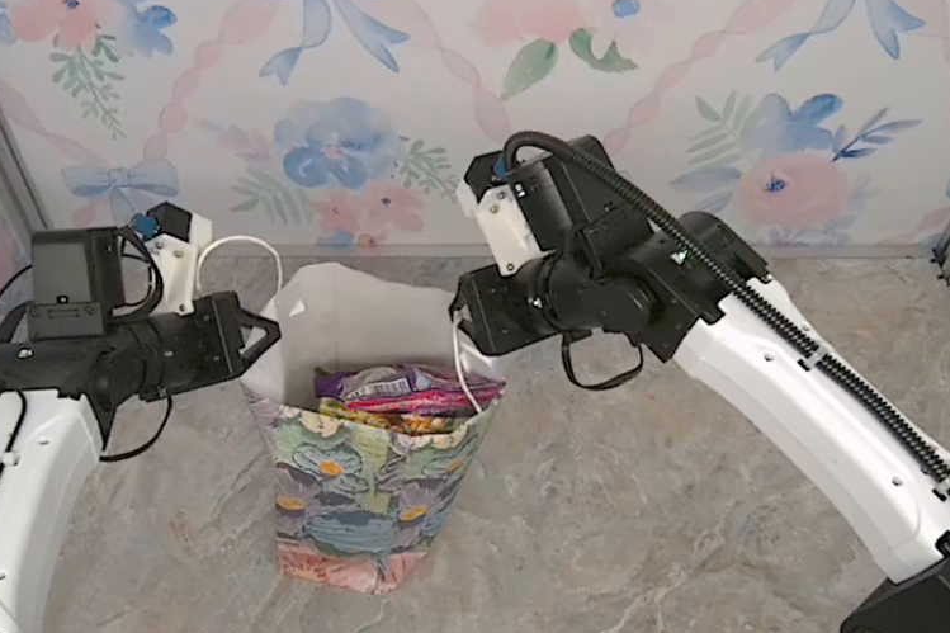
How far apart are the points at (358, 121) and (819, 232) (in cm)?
62.3
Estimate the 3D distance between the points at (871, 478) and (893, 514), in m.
0.021
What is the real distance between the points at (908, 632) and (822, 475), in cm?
9.3
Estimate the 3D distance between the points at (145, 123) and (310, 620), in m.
0.610
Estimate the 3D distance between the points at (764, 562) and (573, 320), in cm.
45.1
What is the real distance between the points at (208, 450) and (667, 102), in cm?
65.8
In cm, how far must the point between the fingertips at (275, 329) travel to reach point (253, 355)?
4.9
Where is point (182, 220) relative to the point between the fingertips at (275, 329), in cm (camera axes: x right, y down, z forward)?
-6.3, -8.6, -7.0
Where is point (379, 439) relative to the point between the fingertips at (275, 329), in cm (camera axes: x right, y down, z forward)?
9.6, 9.0, -6.9
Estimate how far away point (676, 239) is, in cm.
54.7
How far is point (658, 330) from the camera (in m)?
0.571
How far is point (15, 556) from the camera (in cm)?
48.2
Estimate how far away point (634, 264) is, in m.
0.560
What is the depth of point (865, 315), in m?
1.171
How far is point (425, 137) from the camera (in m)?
1.148
